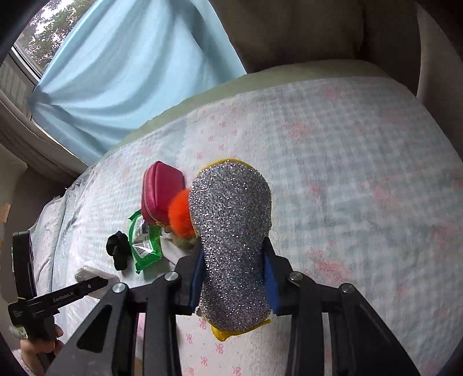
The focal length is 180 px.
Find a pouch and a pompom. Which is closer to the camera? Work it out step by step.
Pouch: at (161, 191), depth: about 24.2 cm
Pompom: at (179, 213), depth: about 20.3 cm
Comparison: 20.3 < 24.2
Closer to the camera: pompom
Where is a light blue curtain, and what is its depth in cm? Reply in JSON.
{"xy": [130, 66], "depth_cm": 50.2}
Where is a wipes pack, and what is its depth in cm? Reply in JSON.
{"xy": [145, 240], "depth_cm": 25.9}
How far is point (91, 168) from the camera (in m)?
0.63
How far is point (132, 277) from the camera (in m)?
0.27
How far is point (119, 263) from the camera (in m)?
0.27
